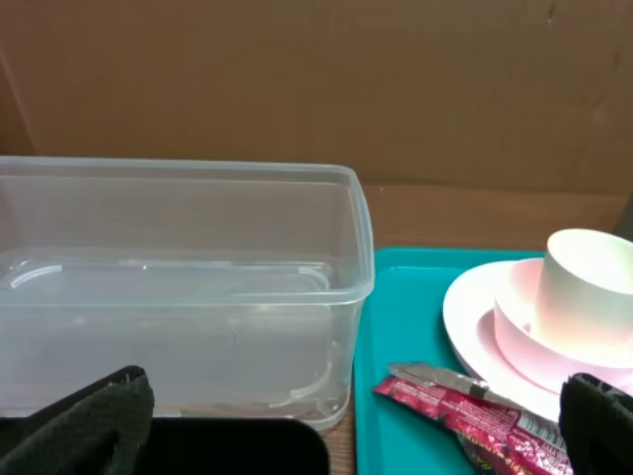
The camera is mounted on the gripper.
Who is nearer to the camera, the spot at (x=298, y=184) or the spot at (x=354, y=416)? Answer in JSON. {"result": "spot at (x=354, y=416)"}
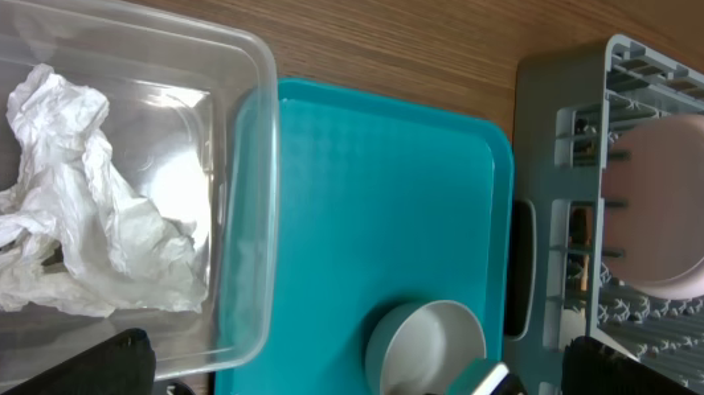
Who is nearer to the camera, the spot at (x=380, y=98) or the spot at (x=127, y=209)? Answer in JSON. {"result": "spot at (x=127, y=209)"}
